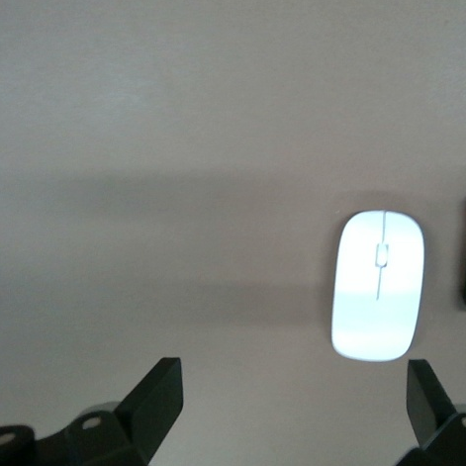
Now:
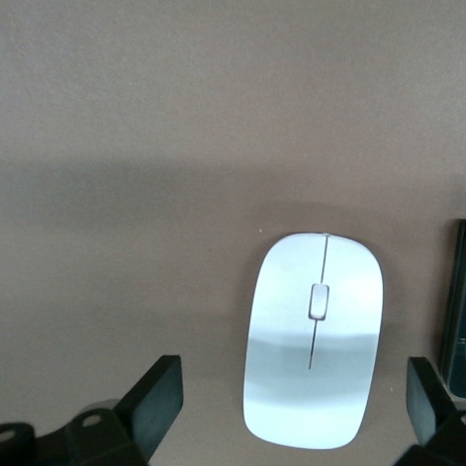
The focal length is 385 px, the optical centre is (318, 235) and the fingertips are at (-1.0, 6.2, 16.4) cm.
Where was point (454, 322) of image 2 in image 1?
out of view
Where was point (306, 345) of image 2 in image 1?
[374, 286]
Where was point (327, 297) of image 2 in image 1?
[387, 251]
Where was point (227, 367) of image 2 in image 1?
[317, 310]
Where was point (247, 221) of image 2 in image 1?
[326, 206]
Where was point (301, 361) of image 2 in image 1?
[371, 297]
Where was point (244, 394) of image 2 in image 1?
[333, 326]
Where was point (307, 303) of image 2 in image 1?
[374, 257]
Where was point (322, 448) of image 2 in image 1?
[385, 360]
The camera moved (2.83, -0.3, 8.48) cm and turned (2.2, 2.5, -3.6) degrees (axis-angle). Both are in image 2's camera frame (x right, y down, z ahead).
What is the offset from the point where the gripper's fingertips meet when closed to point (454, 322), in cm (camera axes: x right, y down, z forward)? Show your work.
Match in image 1: out of view, so can't triangulate
Depth ≈ 17.2 cm
Right of the camera = (x − centre x) × depth ÷ focal length = (454 − 318) × 17.2 ÷ 385 = 6.1 cm
Down from the camera = (y − centre y) × depth ÷ focal length = (322 − 235) × 17.2 ÷ 385 = 3.9 cm
Offset = (right, down, depth) − fingertips = (6.1, 3.9, 17.2) − (-1.0, 6.2, 16.4) = (7.1, -2.3, 0.8) cm
Between the fingers? no
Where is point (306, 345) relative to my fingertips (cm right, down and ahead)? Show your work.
Match in image 1: (374, 286)
Lens distortion: small
Corrected for the turn = (374, 286) rotated by (-2.2, -2.5, 3.6) degrees = (353, 304)
Disparity in x = 353 − 306 = 47 px
Pixels from centre = 353 − 318 = 35 px
Depth = (focal length × move right − pixels from centre × move ahead) ÷ disparity = (385 × 2.83 − 35 × 8.48) ÷ 47 = (1089.55 − 296.8) ÷ 47 = 792.75 ÷ 47 = 16.9 cm
Right of the camera = (x − centre x) × depth ÷ focal length = (306 − 318) × 16.9 ÷ 385 = -0.5 cm
Down from the camera = (y − centre y) × depth ÷ focal length = (345 − 235) × 16.9 ÷ 385 = 4.8 cm
Offset = (right, down, depth) − fingertips = (-0.5, 4.8, 16.9) − (-1.0, 6.2, 16.4) = (0.5, -1.4, 0.5) cm
Between the fingers? maybe
